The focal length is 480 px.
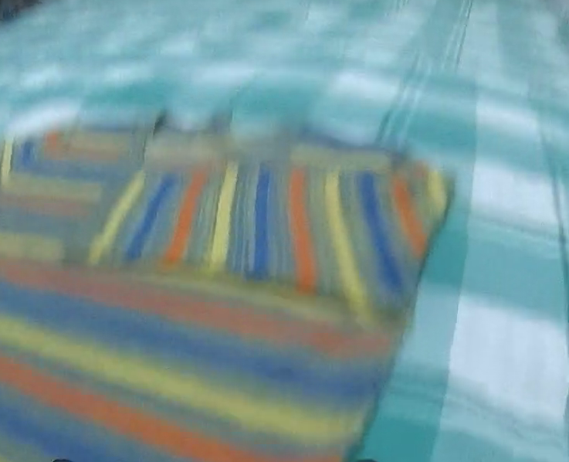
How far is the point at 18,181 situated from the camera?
0.408 m

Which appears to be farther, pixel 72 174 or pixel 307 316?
pixel 72 174

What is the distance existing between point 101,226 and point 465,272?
257mm

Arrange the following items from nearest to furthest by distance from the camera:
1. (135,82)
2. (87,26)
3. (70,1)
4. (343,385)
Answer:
(343,385)
(135,82)
(87,26)
(70,1)

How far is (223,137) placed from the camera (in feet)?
1.417

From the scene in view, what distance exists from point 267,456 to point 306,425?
2.4cm

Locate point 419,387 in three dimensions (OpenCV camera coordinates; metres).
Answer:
(0.070, 0.075, 0.223)

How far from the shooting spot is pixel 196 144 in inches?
16.88

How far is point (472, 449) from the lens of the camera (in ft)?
0.635

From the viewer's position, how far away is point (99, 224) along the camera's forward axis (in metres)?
0.337

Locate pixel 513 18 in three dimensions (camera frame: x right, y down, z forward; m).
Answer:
(0.615, -0.593, 1.075)

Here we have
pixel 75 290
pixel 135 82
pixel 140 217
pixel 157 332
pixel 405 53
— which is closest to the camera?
pixel 157 332

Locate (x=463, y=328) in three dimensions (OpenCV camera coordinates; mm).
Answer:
(105, 51, 259)

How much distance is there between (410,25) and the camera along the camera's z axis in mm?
955

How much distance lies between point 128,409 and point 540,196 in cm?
35.7

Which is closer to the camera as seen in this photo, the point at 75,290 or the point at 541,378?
the point at 541,378

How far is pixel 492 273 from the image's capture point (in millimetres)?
295

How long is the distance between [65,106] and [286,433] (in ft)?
1.715

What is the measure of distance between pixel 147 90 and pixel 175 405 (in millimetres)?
454

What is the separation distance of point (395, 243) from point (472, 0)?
119.4cm

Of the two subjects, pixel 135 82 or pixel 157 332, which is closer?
pixel 157 332

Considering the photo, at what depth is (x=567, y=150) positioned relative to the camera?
0.442 metres

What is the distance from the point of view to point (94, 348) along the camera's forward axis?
0.788ft
